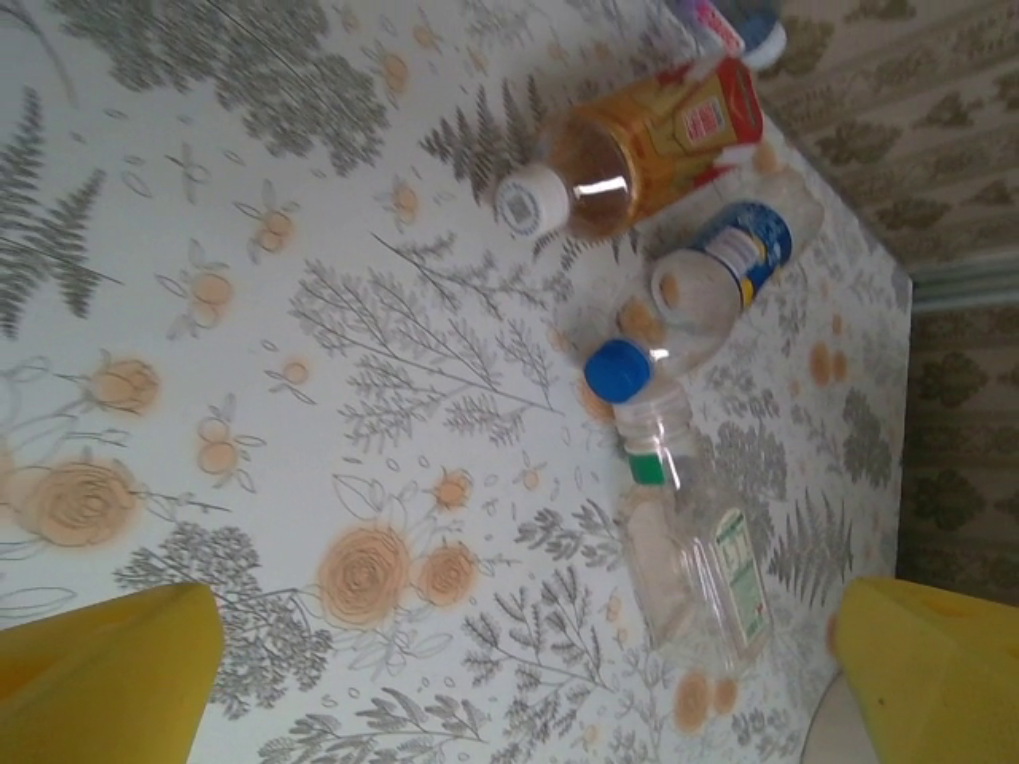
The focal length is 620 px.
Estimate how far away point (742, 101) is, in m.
0.348
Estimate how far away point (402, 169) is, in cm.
27.8
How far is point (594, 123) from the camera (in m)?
0.283
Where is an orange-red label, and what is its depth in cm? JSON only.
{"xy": [671, 123], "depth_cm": 30.2}
